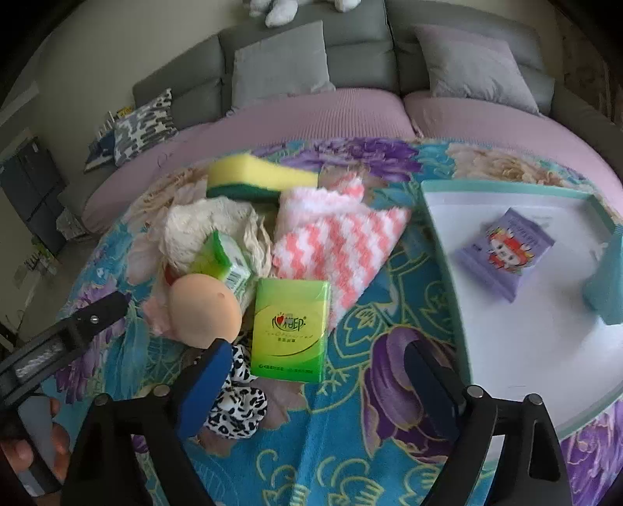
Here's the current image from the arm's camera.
Q: Let me know the depth of pixel (x=400, y=269). (Unit: mm) No need to be exact.
A: Pixel (x=400, y=269) sits about 184 millimeters away.
Q: Estimate depth: the peach beauty sponge. (Unit: mm) No need to be exact. (Use "missing" if it's out of view.)
A: Close to 123 millimeters.
Q: What distance separates pixel (x=308, y=292) from pixel (x=363, y=450)? (Unit: mm) No need to be exact.
A: They're about 107 millimeters apart.
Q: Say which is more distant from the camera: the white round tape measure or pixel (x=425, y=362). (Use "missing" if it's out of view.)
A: missing
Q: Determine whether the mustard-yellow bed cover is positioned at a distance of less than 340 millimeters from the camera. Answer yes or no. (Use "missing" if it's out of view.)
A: missing
